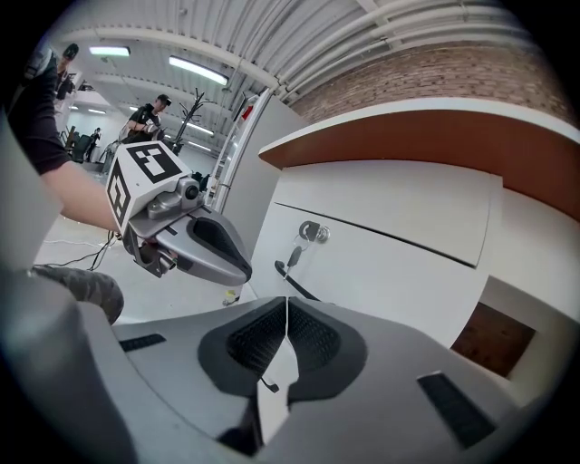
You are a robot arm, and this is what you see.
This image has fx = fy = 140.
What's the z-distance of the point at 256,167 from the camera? 97.5 cm
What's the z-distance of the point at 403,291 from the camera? 8.9 cm
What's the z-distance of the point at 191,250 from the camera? 10.9 cm
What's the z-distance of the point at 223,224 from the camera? 17.0 cm
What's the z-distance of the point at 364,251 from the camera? 12.4 cm
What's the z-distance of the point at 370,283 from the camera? 11.3 cm
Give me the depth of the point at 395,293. 9.3 cm
